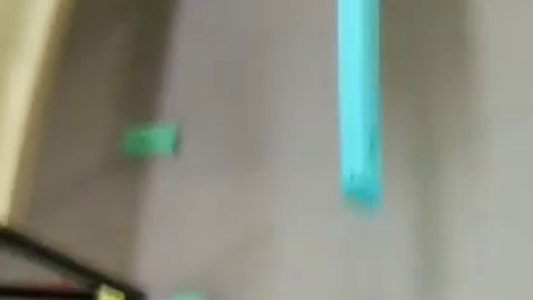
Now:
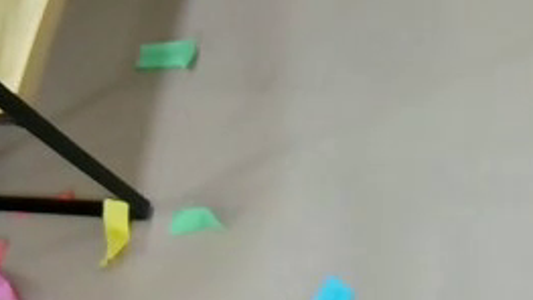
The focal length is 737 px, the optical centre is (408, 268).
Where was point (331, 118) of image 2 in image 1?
[315, 200]
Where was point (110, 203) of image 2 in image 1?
[105, 293]
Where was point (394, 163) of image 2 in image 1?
[379, 243]
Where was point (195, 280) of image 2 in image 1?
out of view
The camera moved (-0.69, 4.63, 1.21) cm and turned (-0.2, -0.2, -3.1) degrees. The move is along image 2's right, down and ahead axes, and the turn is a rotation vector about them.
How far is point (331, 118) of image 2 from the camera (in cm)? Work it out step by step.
In image 1: (315, 200)
Lens distortion: small
Without the rotation = (315, 200) rotated by (0.2, 0.2, 3.1) degrees = (321, 193)
Shift in y = 193 - 118 = 75 px
Pixels from centre = 193 - 268 = -75 px
Depth = (focal length * move down - pixels from centre * move ahead) / shift = (737 * 4.63 - (-75) * 1.21) / 75 = (3412.31 - (-90.75)) / 75 = 3503.06 / 75 = 46.7 cm
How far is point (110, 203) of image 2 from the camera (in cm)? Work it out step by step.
In image 1: (105, 293)
Lens distortion: too large to triangulate
Depth by eye ~ 45.6 cm
